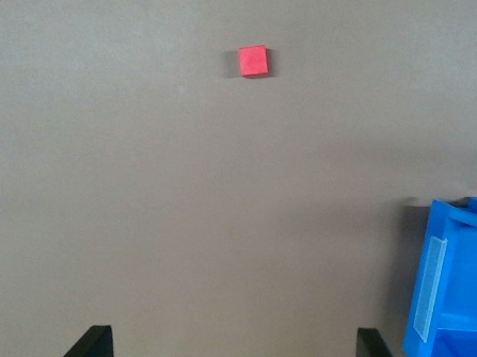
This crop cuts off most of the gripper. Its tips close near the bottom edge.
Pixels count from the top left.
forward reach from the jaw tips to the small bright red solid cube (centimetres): 38.6
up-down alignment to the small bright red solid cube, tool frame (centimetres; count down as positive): -21.2
